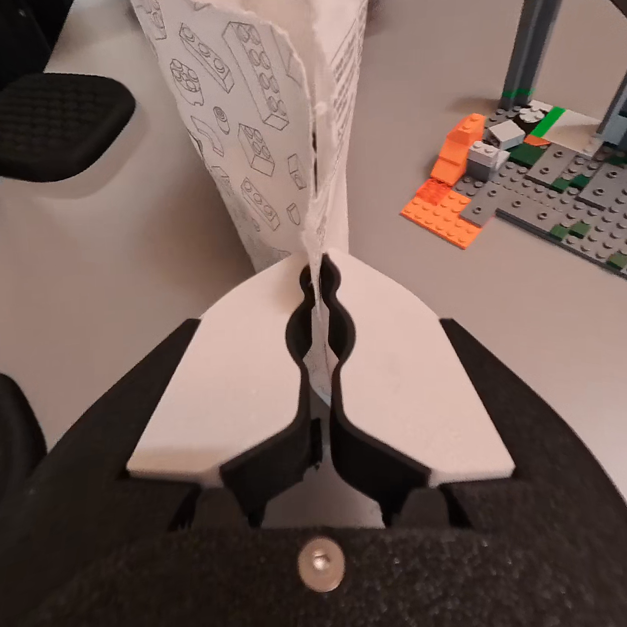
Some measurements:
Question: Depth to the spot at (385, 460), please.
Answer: roughly 0.069 m

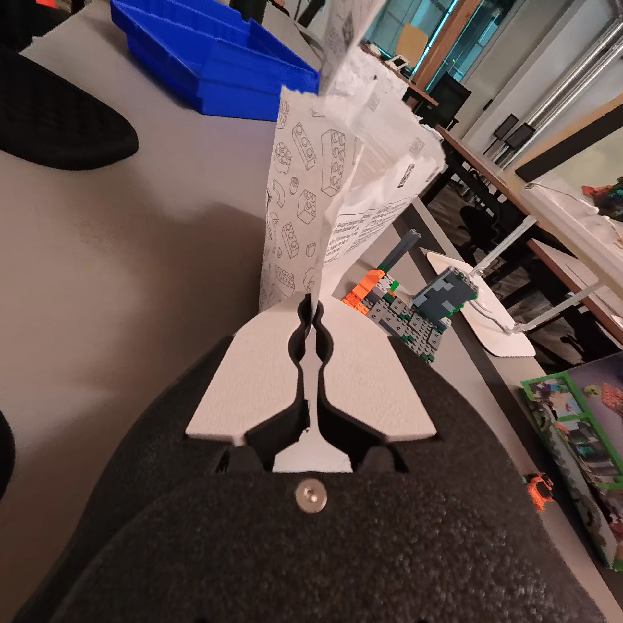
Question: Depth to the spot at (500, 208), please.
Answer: roughly 1.572 m

